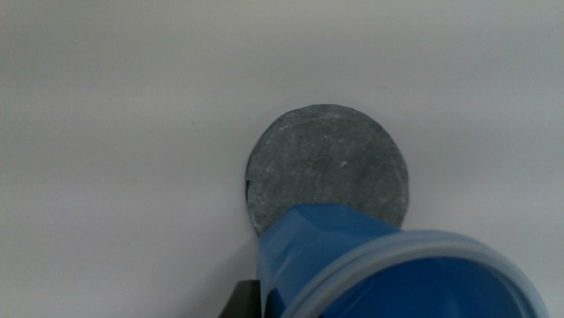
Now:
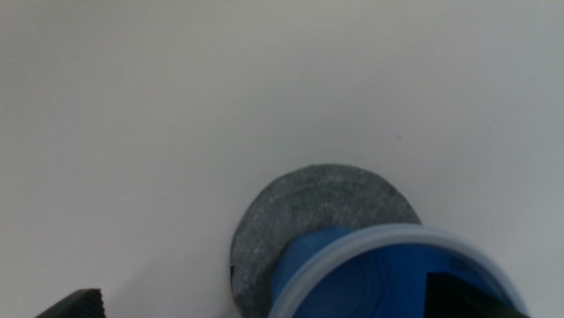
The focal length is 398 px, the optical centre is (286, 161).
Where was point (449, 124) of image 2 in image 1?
[426, 77]
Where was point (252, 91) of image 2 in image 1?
[270, 38]
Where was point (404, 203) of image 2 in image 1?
[388, 139]
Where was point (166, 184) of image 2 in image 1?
[197, 109]
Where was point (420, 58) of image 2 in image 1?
[405, 22]
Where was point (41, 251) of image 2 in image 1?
[91, 158]
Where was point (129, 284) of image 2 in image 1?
[162, 190]
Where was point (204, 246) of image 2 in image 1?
[225, 163]
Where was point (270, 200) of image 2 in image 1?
[281, 129]
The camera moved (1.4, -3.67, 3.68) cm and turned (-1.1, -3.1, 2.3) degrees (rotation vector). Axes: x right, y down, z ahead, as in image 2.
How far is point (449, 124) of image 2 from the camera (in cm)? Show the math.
Same point in image 1: (426, 77)
Lens distortion: small
With the camera's turn undone = (426, 77) rotated by (1.1, 3.1, -2.3) degrees = (448, 61)
Shift in y = 61 - 124 = -63 px
Pixels from centre = 61 - 161 = -100 px
Depth = (focal length · move down - pixels from centre · move ahead) / shift = (398 · (-3.67) - (-100) · 3.68) / (-63) = (-1460.66 - (-368)) / (-63) = -1092.66 / (-63) = 17.3 cm
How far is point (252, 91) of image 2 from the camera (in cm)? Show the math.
Same point in image 1: (270, 38)
Lens distortion: small
With the camera's turn undone = (270, 38) rotated by (1.1, 3.1, -2.3) degrees = (286, 30)
Shift in y = 30 - 91 = -61 px
Pixels from centre = 30 - 161 = -131 px
Depth = (focal length · move down - pixels from centre · move ahead) / shift = (398 · (-3.67) - (-131) · 3.68) / (-61) = (-1460.66 - (-482.08)) / (-61) = -978.58 / (-61) = 16.0 cm
